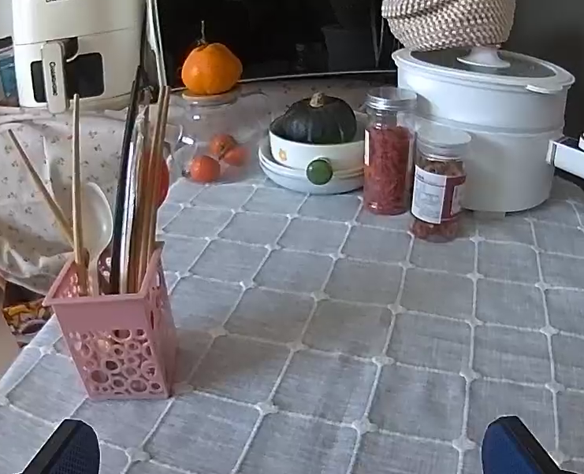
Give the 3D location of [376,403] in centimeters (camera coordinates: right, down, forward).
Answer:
(6.2, 12.2, 33.8)

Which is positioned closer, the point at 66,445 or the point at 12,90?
the point at 66,445

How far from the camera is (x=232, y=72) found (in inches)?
24.42

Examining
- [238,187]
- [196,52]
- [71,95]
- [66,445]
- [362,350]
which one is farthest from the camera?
[71,95]

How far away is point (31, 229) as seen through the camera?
0.753 m

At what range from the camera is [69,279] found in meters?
0.337

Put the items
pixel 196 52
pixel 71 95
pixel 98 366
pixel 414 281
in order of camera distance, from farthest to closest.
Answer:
1. pixel 71 95
2. pixel 196 52
3. pixel 414 281
4. pixel 98 366

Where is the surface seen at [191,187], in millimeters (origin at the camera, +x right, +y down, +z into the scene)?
(-139, -70, 668)

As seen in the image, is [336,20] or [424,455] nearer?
[424,455]

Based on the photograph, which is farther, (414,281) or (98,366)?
(414,281)

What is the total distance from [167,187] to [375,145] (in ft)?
0.889

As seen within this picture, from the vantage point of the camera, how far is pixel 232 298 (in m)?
0.455

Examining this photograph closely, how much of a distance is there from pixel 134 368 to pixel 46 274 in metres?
0.535

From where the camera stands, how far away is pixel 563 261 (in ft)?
1.574

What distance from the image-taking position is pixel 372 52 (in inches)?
29.15

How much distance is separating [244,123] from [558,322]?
1.622 feet

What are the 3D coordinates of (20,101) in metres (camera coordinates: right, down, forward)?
(-0.480, -0.254, 0.748)

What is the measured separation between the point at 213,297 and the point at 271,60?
42.8cm

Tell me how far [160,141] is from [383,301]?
243 millimetres

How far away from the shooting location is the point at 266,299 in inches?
17.84

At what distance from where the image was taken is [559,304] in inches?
16.56

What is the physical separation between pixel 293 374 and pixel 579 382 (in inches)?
9.35

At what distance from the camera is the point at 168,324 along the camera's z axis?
37.9 cm
